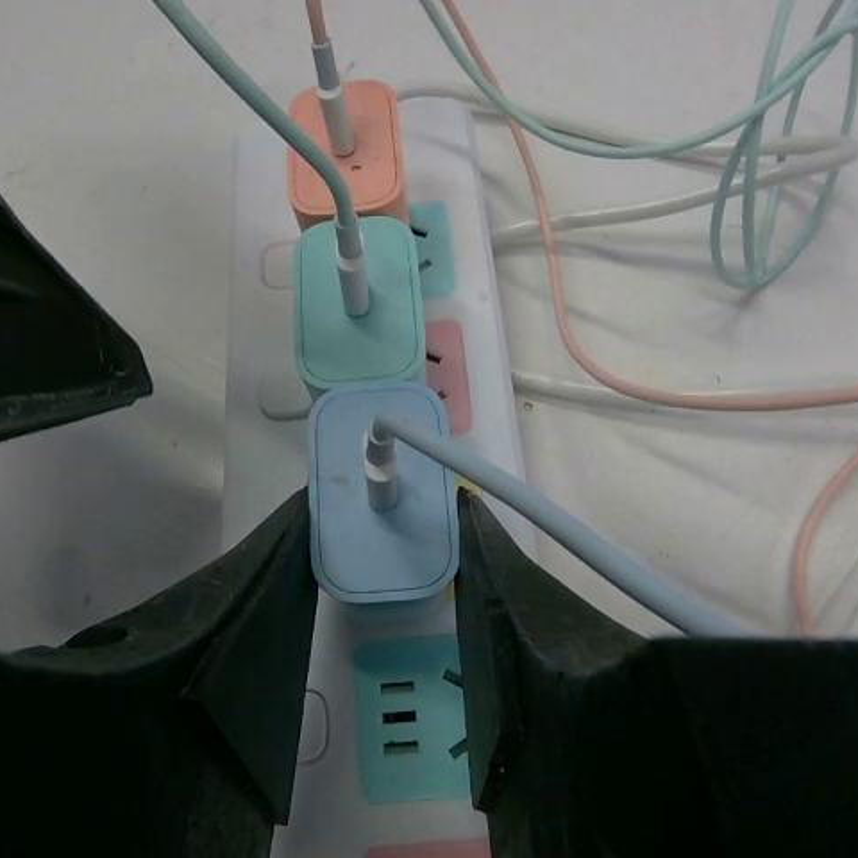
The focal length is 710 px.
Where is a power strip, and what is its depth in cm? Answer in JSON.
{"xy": [335, 823], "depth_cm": 14.4}
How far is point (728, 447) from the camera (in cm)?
21.4
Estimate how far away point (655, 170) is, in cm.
25.6
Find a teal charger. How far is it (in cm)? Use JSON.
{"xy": [374, 347], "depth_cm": 13.7}
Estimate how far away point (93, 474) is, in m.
0.205
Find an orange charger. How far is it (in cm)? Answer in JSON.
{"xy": [370, 168], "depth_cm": 15.2}
